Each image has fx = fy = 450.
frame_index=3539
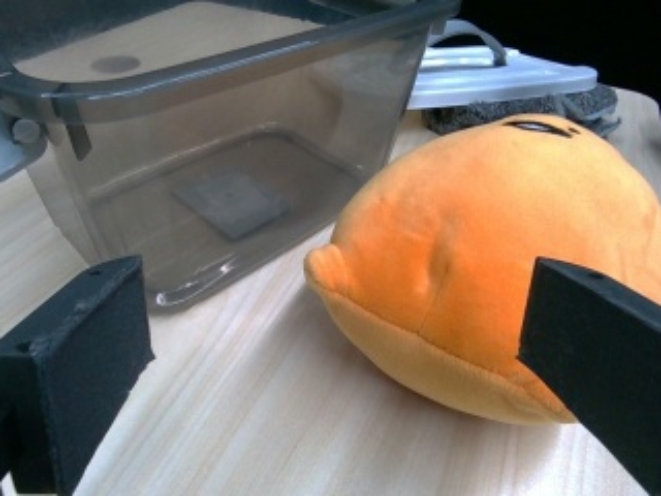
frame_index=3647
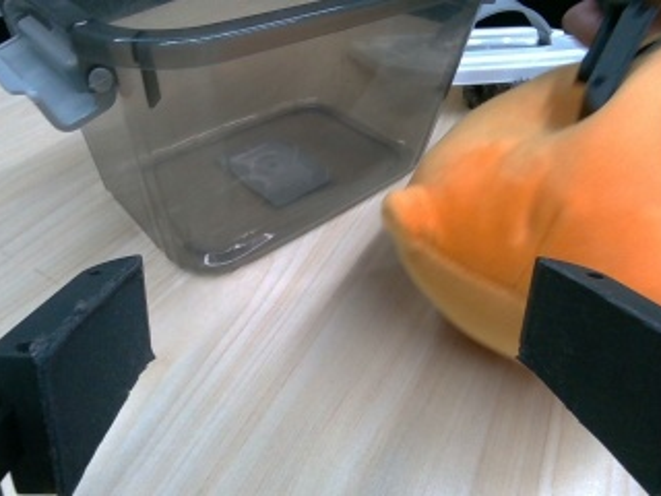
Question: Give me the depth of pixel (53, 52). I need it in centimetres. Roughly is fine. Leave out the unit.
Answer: 16

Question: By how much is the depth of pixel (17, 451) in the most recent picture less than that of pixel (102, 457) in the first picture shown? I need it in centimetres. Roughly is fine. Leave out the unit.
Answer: 11

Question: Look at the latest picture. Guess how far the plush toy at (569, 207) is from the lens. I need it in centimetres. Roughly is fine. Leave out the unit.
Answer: 14

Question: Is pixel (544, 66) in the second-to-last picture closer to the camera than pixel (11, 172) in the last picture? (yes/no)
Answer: No

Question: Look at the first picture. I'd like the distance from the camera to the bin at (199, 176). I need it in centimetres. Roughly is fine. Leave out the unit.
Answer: 18

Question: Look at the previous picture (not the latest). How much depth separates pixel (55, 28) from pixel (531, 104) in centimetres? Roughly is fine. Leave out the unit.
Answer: 13

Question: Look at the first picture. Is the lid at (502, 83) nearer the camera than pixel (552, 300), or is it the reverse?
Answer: pixel (552, 300)

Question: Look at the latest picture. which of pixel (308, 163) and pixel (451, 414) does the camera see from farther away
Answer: pixel (308, 163)

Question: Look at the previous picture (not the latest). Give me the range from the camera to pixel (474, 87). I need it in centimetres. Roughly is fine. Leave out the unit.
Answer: 37

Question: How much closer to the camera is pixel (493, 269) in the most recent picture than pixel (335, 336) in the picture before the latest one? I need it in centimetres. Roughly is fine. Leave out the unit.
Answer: 8

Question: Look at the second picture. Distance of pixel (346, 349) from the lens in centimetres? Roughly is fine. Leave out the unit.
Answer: 21

